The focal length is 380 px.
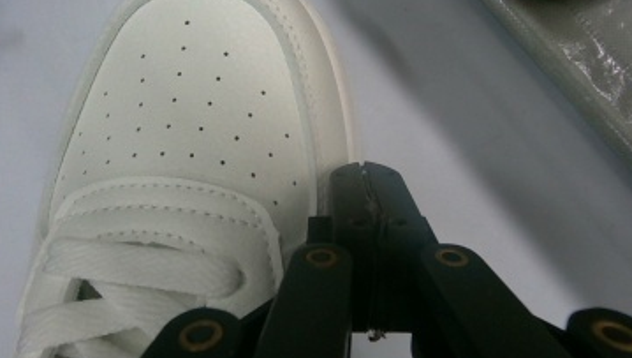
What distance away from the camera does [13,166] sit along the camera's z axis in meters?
0.171

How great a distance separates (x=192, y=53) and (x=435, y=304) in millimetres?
128

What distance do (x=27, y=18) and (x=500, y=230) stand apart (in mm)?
224

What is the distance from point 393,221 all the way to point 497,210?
83 millimetres

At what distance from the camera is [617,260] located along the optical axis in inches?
5.48

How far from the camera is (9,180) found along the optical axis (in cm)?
17.1

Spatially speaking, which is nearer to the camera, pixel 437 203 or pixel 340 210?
pixel 340 210

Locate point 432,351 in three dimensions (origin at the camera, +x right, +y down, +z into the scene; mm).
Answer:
(21, 30, 67)

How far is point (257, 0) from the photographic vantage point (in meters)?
0.138

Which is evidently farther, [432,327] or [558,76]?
[558,76]

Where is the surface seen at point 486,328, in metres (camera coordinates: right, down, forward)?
(0.024, 0.021, 0.053)

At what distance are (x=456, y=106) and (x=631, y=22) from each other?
0.073m

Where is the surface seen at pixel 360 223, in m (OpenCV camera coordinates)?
(0.009, 0.009, 0.081)

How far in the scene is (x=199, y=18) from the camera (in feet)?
0.478

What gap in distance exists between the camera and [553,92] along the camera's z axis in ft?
0.477

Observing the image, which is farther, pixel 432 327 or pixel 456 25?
pixel 456 25

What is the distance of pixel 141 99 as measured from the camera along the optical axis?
0.504 feet

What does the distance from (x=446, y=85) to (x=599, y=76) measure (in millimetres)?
57

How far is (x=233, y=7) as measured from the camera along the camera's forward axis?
0.142 m

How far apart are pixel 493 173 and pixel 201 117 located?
0.376ft

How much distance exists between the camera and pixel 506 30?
149mm
